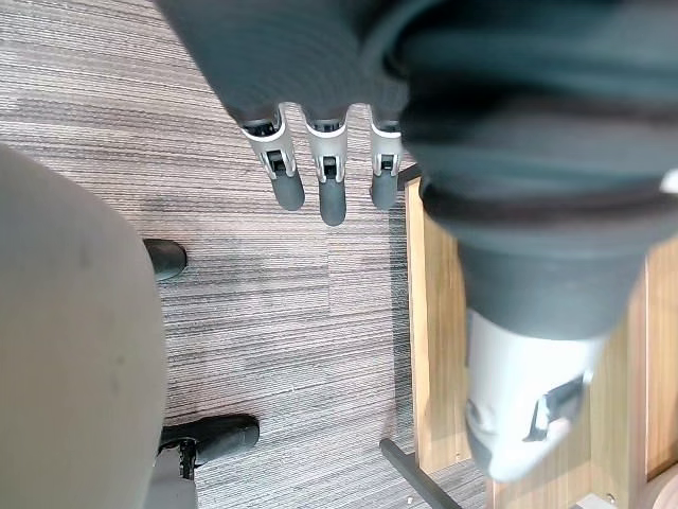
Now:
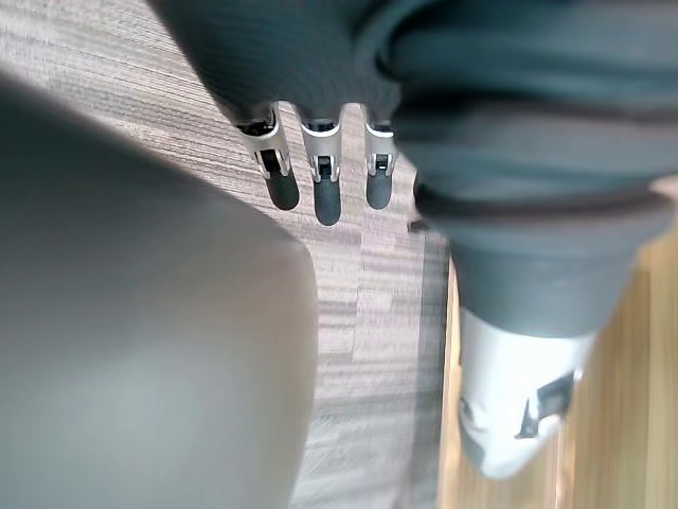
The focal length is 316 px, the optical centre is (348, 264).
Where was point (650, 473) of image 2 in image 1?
hidden
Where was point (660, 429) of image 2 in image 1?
hidden
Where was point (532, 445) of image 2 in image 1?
on the gripper
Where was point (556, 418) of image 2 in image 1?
on the gripper
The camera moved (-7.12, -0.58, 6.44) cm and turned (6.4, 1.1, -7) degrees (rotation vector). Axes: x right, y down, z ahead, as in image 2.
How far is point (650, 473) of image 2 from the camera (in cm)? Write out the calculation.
Match in image 1: hidden, so can't triangulate
Estimated depth ~ 27.0 cm
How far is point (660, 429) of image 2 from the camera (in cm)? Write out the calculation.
Match in image 1: hidden, so can't triangulate
Estimated depth ~ 27.2 cm
